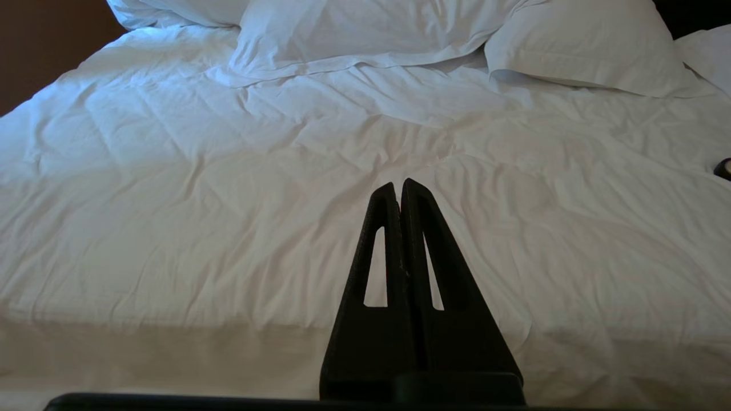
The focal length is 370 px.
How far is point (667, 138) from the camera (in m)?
0.681
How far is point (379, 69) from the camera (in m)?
0.922
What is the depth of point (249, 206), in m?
0.580
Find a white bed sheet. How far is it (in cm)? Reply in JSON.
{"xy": [189, 184], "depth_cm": 62.4}
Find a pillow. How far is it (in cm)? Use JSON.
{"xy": [595, 43], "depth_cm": 78.6}
